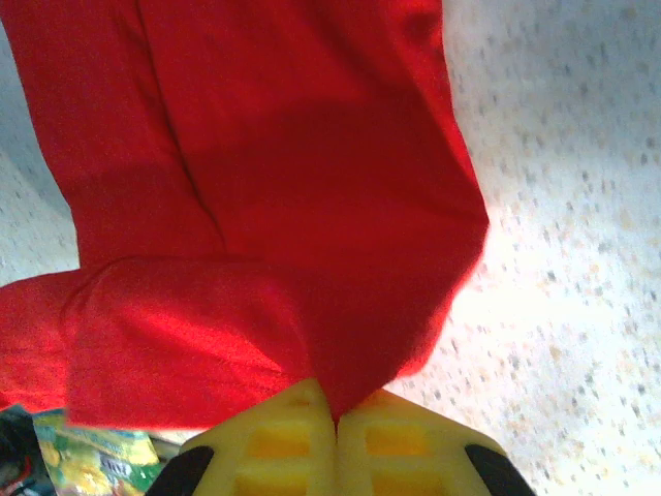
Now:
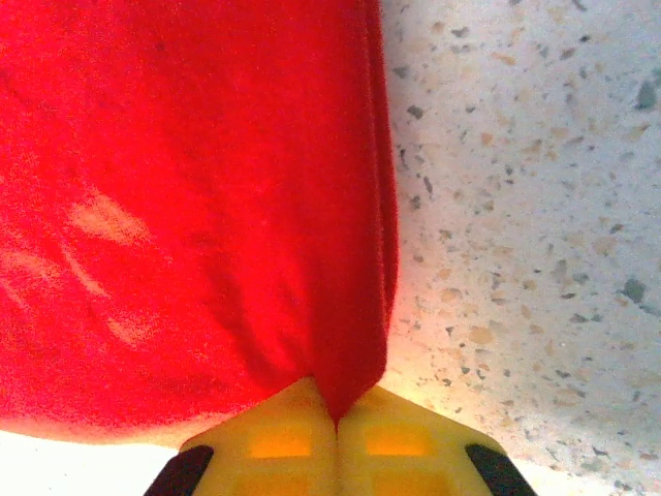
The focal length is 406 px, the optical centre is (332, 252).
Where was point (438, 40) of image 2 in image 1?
out of view
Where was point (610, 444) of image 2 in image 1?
out of view
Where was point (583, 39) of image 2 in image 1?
out of view
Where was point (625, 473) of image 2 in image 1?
out of view
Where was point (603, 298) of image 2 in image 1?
out of view
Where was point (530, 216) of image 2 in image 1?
out of view
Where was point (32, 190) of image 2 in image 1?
out of view
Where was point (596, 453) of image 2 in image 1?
out of view
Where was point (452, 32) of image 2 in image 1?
out of view
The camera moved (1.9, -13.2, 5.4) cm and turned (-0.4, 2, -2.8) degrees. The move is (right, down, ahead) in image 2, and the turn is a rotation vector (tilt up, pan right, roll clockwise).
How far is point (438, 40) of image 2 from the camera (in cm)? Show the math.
In image 1: out of view, so can't triangulate
Depth by eye: about 6.8 cm
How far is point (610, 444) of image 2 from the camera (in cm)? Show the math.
In image 1: out of view, so can't triangulate
Depth by eye: about 7.7 cm
